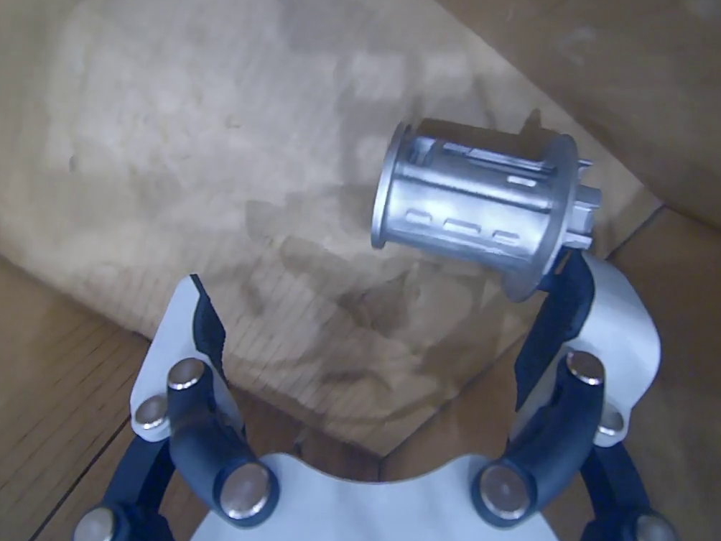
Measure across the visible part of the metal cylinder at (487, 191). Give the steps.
Real span ≈ 7.2 cm
Edges: (386, 153), (592, 231)
Apparent span = sqrt((592 - 386)^2 + (231 - 153)^2) = 220 px
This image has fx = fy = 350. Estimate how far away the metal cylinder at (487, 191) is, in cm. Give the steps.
Depth = focal length * real span / apparent span = 350 * 7.2 / 220 = 11.5 cm
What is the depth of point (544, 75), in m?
0.122
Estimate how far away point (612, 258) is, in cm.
16.2
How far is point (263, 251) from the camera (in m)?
0.167
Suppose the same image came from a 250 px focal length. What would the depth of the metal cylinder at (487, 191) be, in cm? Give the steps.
Depth = focal length * real span / apparent span = 250 * 7.2 / 220 = 8.2 cm
